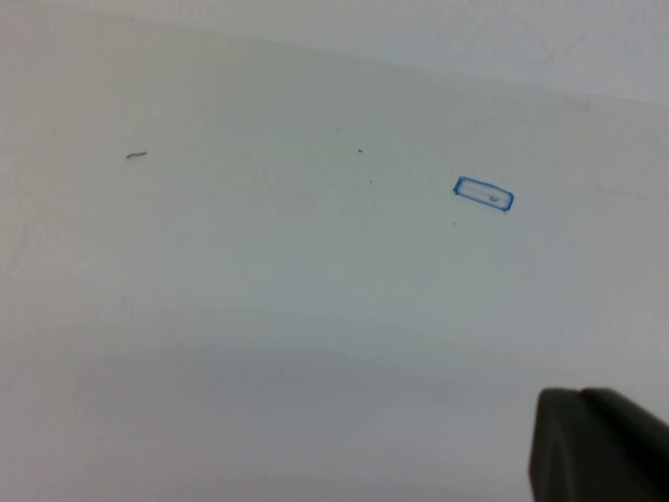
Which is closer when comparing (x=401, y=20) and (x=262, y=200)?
(x=262, y=200)

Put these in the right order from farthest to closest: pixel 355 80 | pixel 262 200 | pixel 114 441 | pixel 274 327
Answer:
pixel 355 80, pixel 262 200, pixel 274 327, pixel 114 441

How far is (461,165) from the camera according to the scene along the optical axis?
427 mm

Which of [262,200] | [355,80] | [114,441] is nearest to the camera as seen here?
[114,441]

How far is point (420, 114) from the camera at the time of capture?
1.526ft

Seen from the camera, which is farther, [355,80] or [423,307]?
[355,80]

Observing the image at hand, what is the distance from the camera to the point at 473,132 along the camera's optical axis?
0.458m

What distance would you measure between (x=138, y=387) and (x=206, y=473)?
0.046 meters

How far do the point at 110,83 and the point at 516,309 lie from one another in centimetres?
30.1

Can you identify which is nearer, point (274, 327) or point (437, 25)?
point (274, 327)

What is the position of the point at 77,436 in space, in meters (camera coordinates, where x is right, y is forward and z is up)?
(-0.093, 0.238, -0.067)

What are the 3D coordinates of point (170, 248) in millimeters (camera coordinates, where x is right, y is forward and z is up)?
(-78, 317, 5)

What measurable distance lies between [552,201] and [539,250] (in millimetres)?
53

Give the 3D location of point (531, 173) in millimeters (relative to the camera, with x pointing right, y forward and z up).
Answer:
(139, 431, 58)

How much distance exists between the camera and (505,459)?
26.9 centimetres

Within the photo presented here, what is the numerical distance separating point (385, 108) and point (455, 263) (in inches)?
6.34

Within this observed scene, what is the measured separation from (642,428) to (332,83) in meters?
0.416

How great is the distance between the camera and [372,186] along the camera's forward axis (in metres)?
0.395

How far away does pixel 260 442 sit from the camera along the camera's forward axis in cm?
25.2

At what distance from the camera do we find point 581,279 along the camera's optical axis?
1.179 feet

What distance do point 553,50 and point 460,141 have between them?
4.82 inches

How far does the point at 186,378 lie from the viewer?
0.868ft

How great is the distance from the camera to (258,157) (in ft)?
1.310
